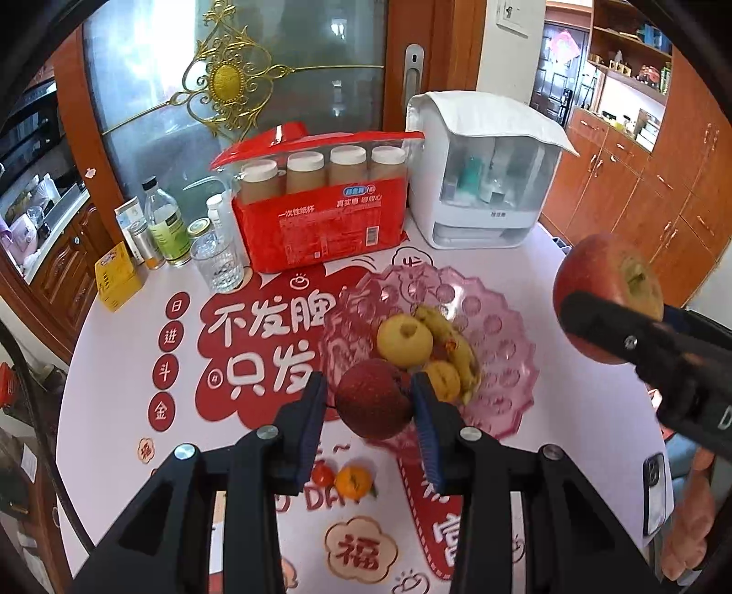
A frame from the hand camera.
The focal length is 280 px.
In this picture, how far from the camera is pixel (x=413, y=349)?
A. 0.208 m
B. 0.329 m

B. 0.329 m

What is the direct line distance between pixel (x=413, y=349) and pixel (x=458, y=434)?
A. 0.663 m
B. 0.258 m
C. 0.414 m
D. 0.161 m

B. 0.258 m

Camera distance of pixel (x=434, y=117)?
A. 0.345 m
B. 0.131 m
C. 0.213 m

A. 0.345 m

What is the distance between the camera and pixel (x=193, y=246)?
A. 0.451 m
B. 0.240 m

A. 0.451 m

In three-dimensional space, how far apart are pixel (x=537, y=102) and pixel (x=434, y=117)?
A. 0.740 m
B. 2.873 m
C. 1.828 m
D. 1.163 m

B. 2.873 m

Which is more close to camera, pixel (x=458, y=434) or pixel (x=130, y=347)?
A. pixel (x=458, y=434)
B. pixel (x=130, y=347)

A. pixel (x=458, y=434)

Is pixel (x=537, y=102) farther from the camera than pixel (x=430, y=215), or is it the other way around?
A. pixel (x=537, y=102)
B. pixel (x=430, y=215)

A. pixel (x=537, y=102)

